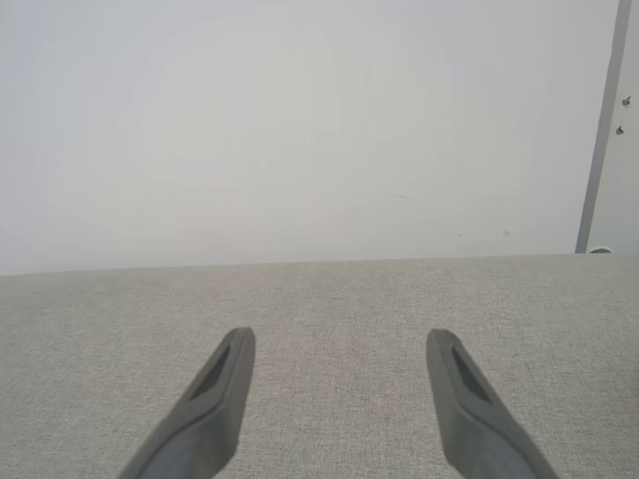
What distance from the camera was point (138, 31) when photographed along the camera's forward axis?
618mm

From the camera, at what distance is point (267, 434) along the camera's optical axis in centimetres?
25.7

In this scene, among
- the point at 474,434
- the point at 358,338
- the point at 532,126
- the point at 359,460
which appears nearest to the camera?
the point at 474,434

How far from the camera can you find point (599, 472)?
20.8cm

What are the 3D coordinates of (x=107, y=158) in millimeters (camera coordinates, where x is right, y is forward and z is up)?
(-322, 696, 121)

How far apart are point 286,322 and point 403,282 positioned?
0.404ft

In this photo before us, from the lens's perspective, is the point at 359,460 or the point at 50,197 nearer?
the point at 359,460

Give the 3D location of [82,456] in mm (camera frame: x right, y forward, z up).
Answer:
(-149, 261, -135)

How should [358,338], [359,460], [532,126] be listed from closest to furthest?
[359,460], [358,338], [532,126]

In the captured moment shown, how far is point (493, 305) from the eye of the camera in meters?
0.360

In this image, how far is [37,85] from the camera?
671mm

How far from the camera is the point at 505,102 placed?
0.574 metres

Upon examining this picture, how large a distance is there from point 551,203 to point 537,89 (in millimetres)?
154

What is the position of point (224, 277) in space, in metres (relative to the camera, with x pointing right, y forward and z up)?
(-0.103, 0.482, -0.042)

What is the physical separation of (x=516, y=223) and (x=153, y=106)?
546 millimetres

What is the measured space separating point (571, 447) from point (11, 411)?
37.6 centimetres

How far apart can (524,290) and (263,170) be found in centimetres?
41.4

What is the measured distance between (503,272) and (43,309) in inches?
18.70

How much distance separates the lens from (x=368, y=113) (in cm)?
61.0

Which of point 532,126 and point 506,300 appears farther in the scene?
point 532,126

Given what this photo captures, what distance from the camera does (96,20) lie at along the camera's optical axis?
618 mm

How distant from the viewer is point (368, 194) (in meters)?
0.652

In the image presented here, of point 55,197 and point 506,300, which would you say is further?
point 55,197
